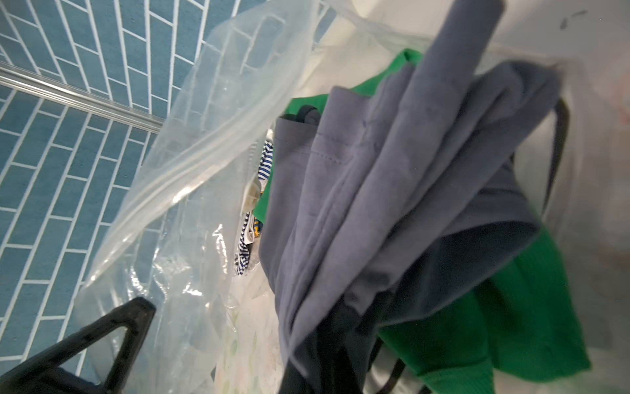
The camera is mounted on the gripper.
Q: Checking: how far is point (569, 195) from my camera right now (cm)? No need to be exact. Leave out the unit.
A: 10
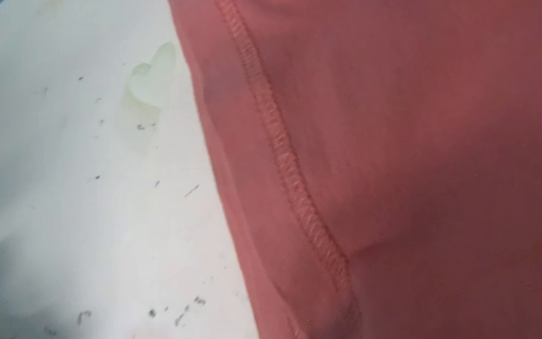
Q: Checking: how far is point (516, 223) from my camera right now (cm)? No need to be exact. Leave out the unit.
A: 8
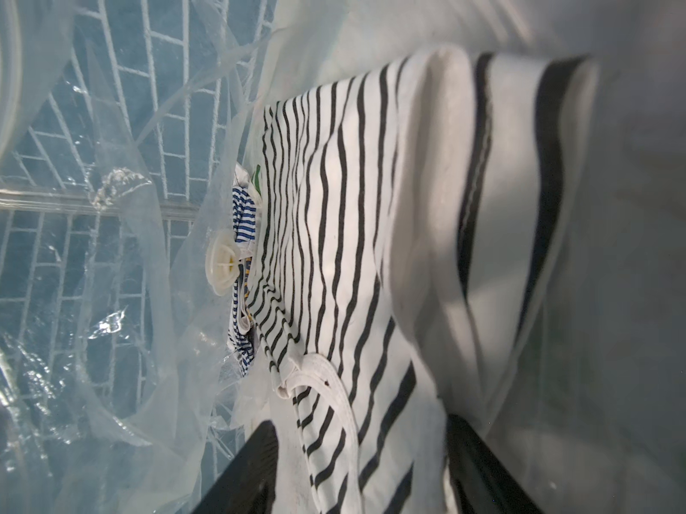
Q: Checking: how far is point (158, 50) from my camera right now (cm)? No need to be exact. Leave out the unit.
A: 40
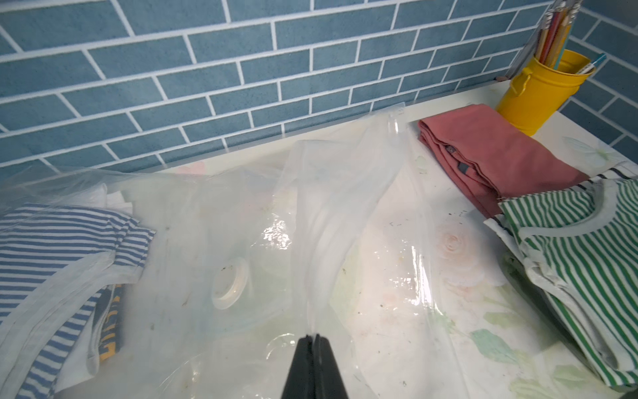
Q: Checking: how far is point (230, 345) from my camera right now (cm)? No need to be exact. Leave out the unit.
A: 26
